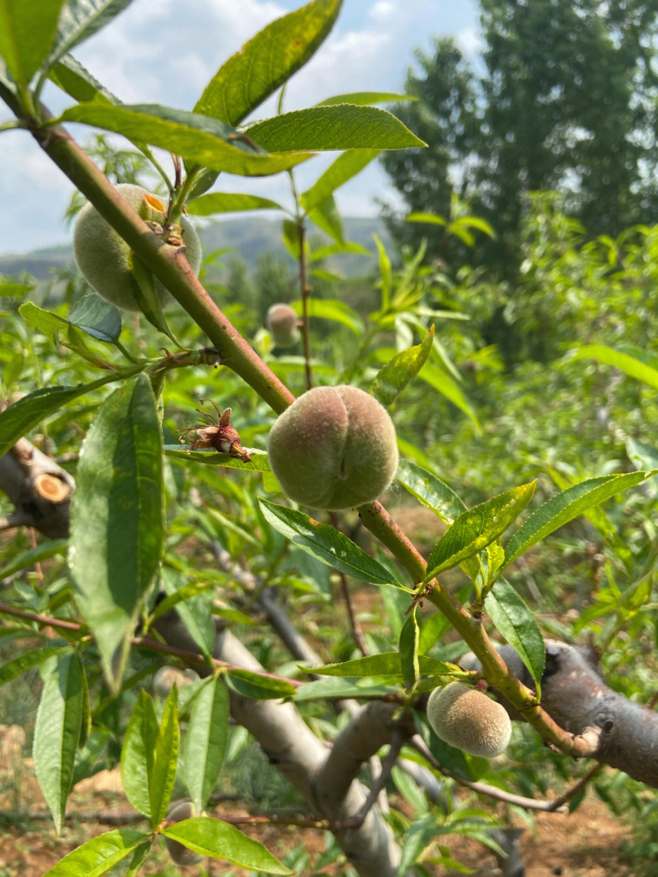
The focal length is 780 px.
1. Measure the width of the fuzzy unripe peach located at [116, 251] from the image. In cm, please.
3.7
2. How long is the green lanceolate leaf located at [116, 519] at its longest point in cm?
7.3
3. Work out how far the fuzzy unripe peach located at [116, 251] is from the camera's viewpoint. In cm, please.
24.4
